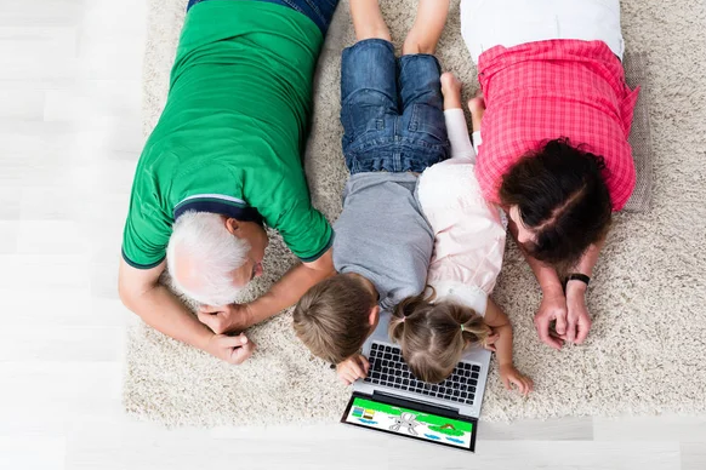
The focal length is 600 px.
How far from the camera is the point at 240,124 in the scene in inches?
42.6

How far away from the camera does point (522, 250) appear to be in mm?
1256

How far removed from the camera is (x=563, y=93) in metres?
1.02

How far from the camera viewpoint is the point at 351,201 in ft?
3.89

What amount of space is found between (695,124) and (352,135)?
74cm

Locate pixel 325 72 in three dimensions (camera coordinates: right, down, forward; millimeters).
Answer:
(-63, -379, 1385)

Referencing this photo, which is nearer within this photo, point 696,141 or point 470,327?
point 470,327

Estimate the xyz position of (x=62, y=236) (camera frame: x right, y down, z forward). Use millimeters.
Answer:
(-662, 4, 1357)

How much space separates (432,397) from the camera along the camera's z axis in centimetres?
115

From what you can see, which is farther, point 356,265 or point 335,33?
point 335,33

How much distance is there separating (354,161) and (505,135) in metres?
0.34

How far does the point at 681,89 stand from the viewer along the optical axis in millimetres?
1301

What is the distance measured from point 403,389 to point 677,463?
0.55 meters

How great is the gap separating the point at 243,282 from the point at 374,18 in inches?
27.1

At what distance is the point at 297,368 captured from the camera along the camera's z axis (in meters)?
1.25

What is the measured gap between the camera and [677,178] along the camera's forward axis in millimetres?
1258

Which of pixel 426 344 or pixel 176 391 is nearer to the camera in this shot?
pixel 426 344

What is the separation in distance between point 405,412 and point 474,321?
9.6 inches

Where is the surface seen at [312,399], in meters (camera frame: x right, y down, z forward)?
(-0.08, 0.34, 1.22)

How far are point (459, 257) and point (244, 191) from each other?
412 mm

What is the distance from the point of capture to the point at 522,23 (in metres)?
1.08
